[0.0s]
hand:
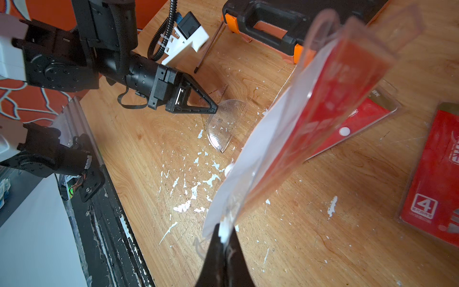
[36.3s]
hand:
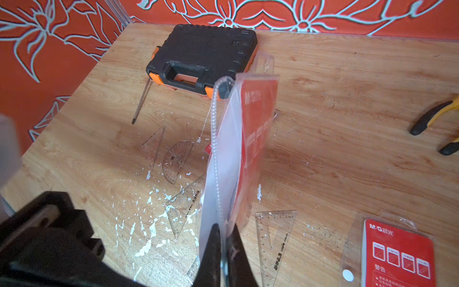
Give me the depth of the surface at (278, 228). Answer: 27.4 centimetres.
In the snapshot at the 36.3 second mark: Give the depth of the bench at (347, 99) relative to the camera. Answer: 33.4 centimetres.
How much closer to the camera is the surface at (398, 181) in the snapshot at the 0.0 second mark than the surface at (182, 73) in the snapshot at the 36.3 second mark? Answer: 22.1 centimetres.
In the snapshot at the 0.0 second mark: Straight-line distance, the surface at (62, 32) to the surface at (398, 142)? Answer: 48.0 centimetres.
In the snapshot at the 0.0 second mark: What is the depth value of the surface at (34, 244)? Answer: 42.0 centimetres.
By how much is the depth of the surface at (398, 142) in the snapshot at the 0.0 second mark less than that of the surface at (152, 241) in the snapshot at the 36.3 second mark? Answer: 9.0 centimetres.
